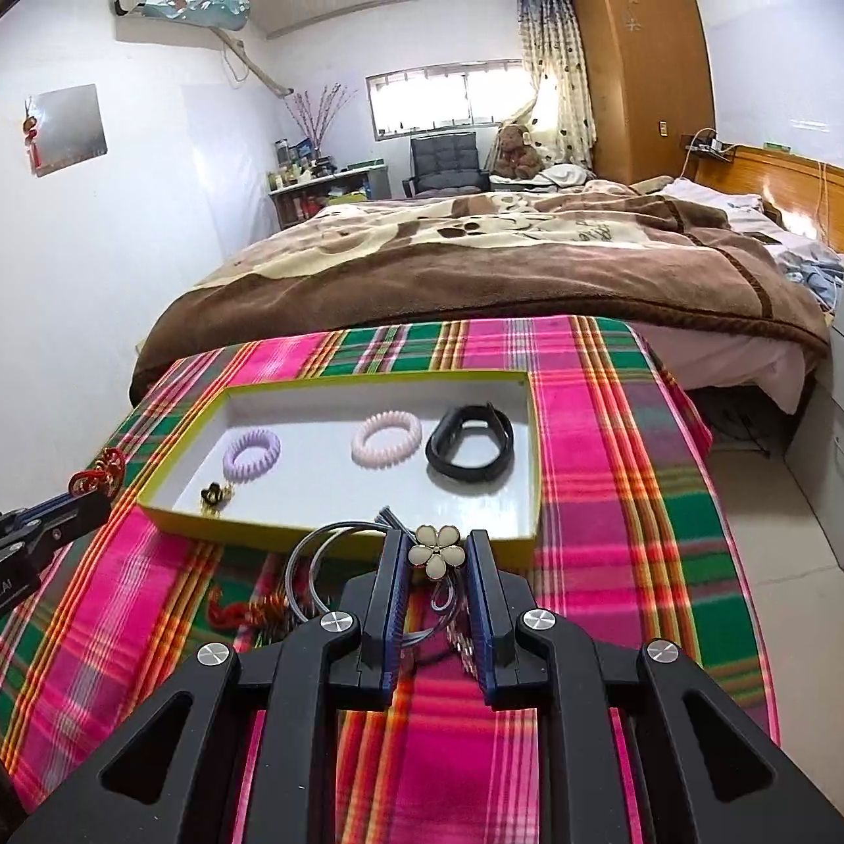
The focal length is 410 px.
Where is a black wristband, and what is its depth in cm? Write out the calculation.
Location: (444, 437)
Edges: (427, 443), (513, 443)
Apparent size = 513 - 427 = 86 px
True size ~ 5.7 cm
Distance from the camera = focal length * true size / apparent size = 410 * 5.7 / 86 = 27.2 cm
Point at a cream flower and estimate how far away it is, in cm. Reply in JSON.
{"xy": [437, 550], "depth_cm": 11.7}
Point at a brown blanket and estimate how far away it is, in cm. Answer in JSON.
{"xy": [608, 250], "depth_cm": 78.8}
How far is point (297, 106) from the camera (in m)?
2.059
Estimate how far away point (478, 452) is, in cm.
28.0
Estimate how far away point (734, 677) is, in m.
0.132
